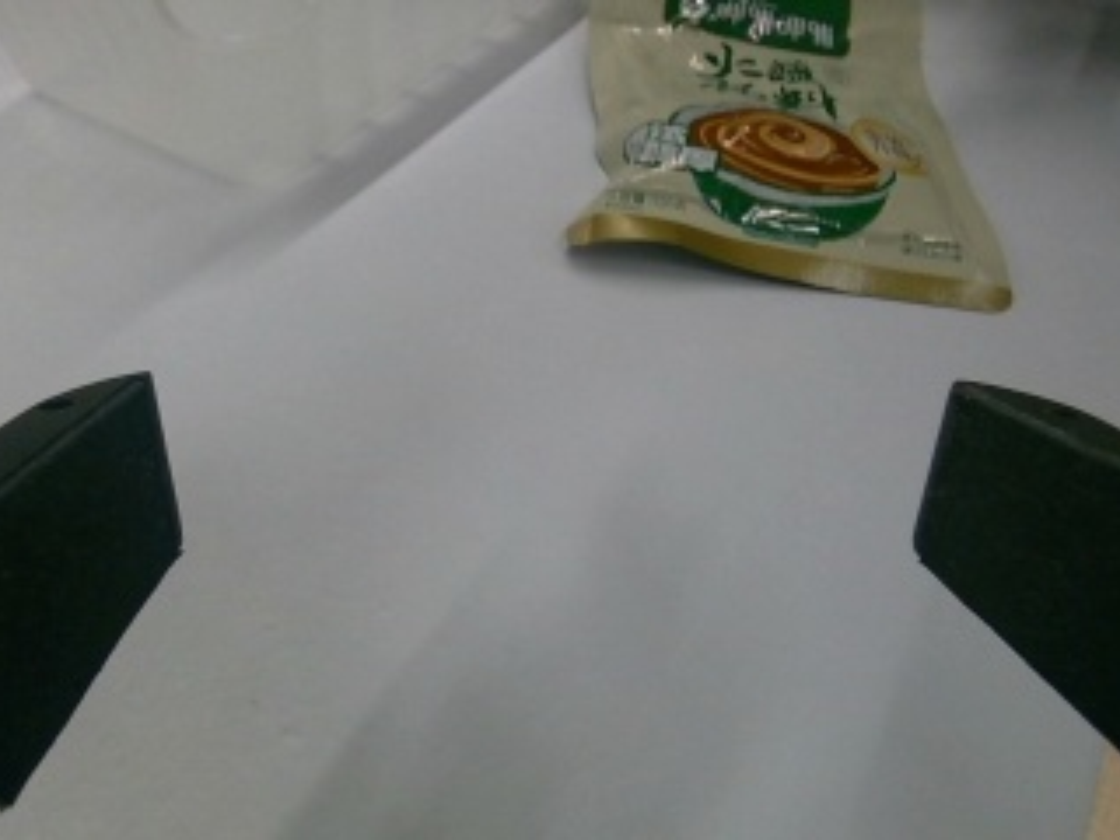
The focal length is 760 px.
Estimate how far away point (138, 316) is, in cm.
20.9
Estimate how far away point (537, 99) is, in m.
0.28
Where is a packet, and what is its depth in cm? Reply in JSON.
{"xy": [778, 162], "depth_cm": 22.4}
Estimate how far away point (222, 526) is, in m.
0.17
